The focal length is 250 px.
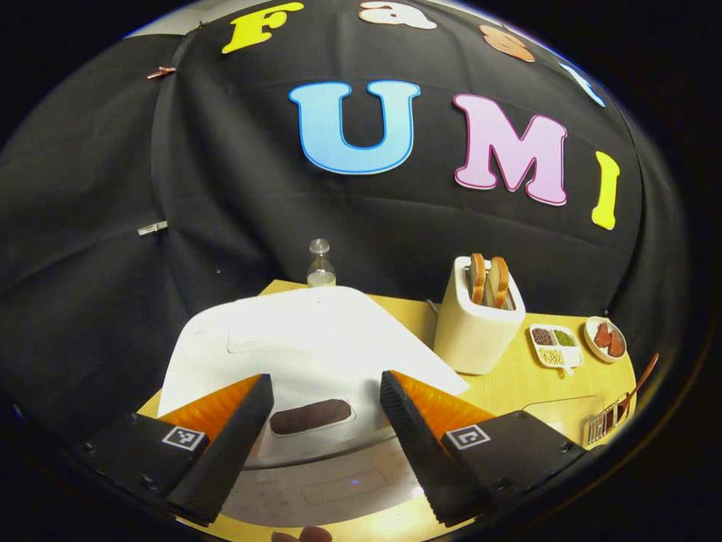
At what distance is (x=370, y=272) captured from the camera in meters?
0.657

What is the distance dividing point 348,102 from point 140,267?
83.2cm

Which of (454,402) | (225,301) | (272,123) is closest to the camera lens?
(454,402)

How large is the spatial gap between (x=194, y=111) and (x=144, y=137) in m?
0.208

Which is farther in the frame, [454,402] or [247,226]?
[247,226]

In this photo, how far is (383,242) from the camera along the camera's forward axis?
61.5 cm

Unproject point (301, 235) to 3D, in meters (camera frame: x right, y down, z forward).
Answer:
(-0.158, -0.108, 0.628)

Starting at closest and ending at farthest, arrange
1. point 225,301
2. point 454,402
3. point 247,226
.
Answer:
point 454,402
point 247,226
point 225,301

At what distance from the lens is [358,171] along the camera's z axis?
0.538m

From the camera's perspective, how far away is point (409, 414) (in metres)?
0.098

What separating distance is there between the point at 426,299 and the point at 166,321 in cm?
89.2

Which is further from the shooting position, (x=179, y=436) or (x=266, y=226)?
(x=266, y=226)

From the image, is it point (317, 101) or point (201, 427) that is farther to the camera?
point (317, 101)

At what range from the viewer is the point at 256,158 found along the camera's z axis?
53.8cm

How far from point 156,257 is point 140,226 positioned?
0.450 ft

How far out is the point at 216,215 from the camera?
62.3cm

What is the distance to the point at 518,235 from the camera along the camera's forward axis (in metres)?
0.549

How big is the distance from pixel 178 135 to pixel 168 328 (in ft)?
2.584

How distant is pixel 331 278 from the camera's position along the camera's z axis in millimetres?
492

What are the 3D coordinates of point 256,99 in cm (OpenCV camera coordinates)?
(-25.5, -53.7, 45.1)

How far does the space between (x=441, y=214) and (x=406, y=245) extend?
128mm

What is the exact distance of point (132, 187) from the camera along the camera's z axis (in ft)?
1.494

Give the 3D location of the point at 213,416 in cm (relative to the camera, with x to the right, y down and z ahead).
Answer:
(-6.7, 8.1, 7.9)
